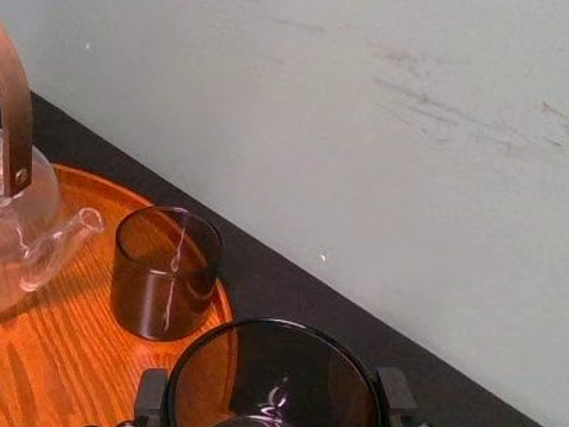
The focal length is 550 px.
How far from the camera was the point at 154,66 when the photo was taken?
47.9cm

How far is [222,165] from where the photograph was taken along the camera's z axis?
1.547 ft

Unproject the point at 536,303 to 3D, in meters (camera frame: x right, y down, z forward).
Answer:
(0.160, 0.057, 0.357)

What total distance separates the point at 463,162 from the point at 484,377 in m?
0.157

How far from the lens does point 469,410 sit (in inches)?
14.47

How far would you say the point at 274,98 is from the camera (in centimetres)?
41.8

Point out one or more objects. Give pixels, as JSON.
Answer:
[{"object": "glass", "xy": [276, 415]}]

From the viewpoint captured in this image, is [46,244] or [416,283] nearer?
[46,244]

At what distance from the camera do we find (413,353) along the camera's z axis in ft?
1.306

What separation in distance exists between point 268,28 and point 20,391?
28.9 cm

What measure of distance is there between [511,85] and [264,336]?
222mm

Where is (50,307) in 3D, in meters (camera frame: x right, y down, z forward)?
(-0.149, 0.060, 0.341)

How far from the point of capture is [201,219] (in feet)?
1.162

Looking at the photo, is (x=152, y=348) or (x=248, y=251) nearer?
(x=152, y=348)

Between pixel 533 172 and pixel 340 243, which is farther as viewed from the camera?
pixel 340 243

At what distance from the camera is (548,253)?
1.121ft

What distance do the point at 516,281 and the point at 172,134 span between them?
1.008 feet

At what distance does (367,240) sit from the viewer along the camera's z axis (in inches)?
16.27
